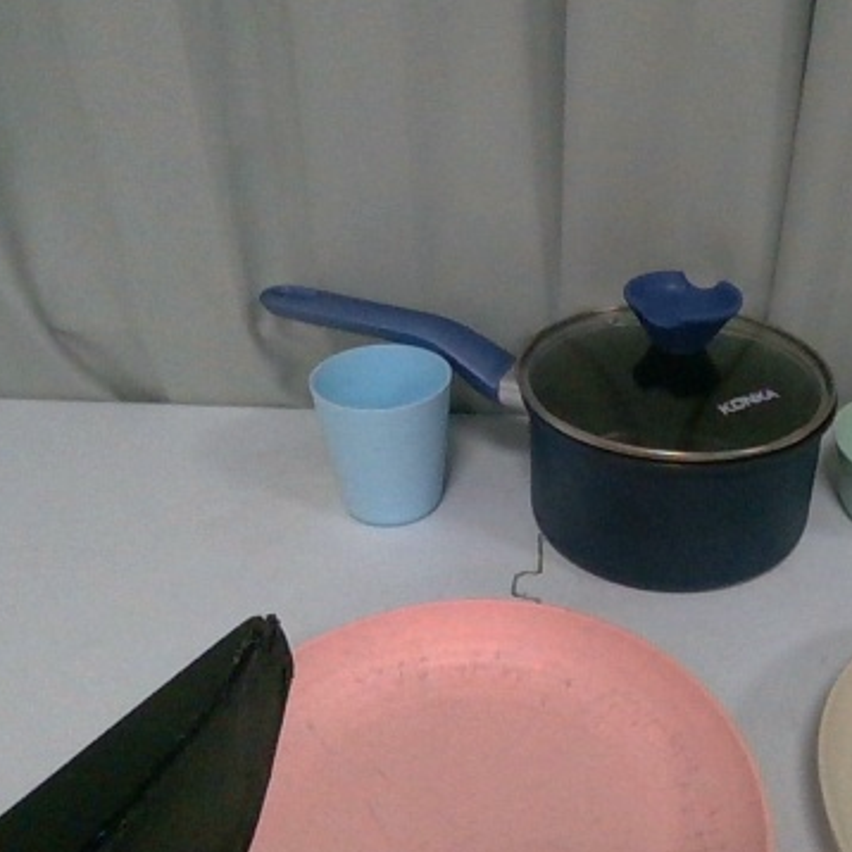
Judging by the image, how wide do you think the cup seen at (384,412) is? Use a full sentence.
Width-wise, the cup seen at (384,412) comes in at 6.5 centimetres.

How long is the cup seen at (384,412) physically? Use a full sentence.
The estimate for the length of the cup seen at (384,412) is 10.3 centimetres.

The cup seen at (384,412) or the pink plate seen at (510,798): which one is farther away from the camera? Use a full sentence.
Ranking the cup seen at (384,412) and the pink plate seen at (510,798) by depth, the farther comes out as the cup.

